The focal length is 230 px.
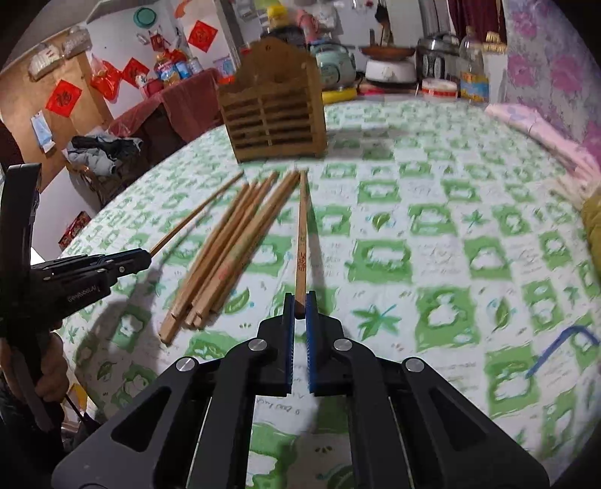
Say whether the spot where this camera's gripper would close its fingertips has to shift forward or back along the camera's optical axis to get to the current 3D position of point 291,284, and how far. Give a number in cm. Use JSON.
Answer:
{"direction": "forward", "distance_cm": 3.1}

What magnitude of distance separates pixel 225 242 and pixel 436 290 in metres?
0.177

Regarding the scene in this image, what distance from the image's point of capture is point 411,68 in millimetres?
666

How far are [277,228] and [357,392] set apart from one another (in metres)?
0.170

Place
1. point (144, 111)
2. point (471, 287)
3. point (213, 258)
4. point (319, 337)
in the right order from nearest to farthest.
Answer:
point (319, 337) → point (471, 287) → point (213, 258) → point (144, 111)

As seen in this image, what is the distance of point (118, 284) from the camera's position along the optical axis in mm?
189

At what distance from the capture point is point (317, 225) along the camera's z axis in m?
0.204

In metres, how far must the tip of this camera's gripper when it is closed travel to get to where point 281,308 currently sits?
0.024

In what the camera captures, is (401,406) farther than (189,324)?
No

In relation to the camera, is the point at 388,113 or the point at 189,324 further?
the point at 388,113

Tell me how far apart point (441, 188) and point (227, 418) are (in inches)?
10.08

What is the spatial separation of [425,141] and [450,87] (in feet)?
1.464

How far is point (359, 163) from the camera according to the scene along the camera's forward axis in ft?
0.920

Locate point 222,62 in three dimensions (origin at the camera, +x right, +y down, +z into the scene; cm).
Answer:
(-84.1, -192.0, 183.3)

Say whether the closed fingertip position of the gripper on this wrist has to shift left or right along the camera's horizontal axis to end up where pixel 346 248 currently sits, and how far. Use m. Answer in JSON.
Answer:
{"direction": "right", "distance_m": 0.035}

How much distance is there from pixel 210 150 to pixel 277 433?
523mm

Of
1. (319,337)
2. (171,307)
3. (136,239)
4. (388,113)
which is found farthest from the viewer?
(388,113)

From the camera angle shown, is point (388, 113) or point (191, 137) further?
point (191, 137)

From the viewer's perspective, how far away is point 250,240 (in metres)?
0.198

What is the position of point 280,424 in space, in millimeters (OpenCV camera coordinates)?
(-10, 94, 91)

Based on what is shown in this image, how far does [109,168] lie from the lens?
3.951 ft

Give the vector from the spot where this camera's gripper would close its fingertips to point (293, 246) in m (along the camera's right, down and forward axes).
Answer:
(-0.007, -0.032, 0.060)

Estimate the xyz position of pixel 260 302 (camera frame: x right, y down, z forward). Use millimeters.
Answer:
(-27, 42, 154)

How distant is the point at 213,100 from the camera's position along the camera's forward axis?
176.9cm

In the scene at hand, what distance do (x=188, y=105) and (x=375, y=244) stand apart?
6.559 feet

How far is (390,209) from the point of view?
7.86 inches

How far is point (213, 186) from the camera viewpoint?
308 mm
